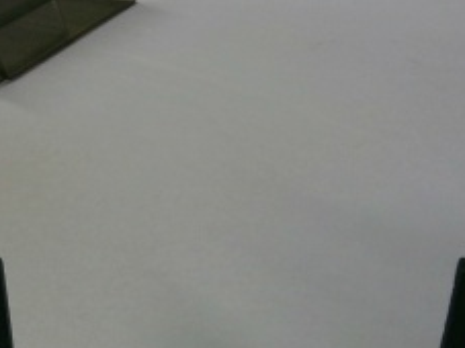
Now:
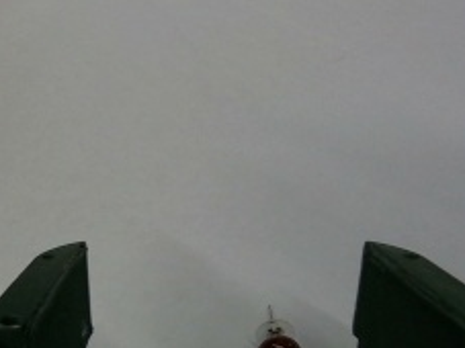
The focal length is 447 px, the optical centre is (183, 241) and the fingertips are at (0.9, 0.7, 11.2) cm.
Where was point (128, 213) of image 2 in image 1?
[168, 280]
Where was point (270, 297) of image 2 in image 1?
out of view
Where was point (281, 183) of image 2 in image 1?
[311, 253]
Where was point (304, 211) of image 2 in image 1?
[334, 279]
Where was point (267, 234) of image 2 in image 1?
[298, 299]
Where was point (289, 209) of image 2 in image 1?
[320, 277]
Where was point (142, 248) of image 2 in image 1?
[181, 311]
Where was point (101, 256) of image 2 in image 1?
[141, 318]
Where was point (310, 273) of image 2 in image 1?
[340, 335]
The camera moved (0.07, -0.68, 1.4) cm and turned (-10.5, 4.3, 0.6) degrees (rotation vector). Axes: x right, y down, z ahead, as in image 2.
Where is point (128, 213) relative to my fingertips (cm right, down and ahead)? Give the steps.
Same point in image 1: (168, 280)
Lens distortion: small
Corrected for the turn = (168, 280) rotated by (10.5, -4.3, -0.6) degrees = (134, 198)
Parallax in y = 198 − 213 = -15 px
Pixels from centre = 198 − 241 = -43 px
Depth = (focal length × move down − pixels from centre × move ahead) / parallax = (447 × (-0.68) − (-43) × 1.4) / (-15) = (-303.96 − (-60.2)) / (-15) = -243.76 / (-15) = 16.3 cm
Right of the camera = (x − centre x) × depth / focal length = (128 − 183) × 16.3 / 447 = -2.0 cm
Down from the camera = (y − centre y) × depth / focal length = (213 − 241) × 16.3 / 447 = -1.0 cm
Offset = (right, down, depth) − fingertips = (-2.0, -1.0, 16.3) − (0.9, 0.7, 11.2) = (-2.9, -1.7, 5.1) cm
Between the fingers? no
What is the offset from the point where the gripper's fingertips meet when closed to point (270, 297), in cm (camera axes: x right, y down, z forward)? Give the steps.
Same point in image 1: out of view, so can't triangulate
Depth ≈ 13.1 cm
Right of the camera = (x − centre x) × depth / focal length = (270 − 183) × 13.1 / 447 = 2.5 cm
Down from the camera = (y − centre y) × depth / focal length = (297 − 241) × 13.1 / 447 = 1.6 cm
Offset = (right, down, depth) − fingertips = (2.5, 1.6, 13.1) − (0.9, 0.7, 11.2) = (1.6, 0.9, 1.9) cm
Between the fingers? maybe
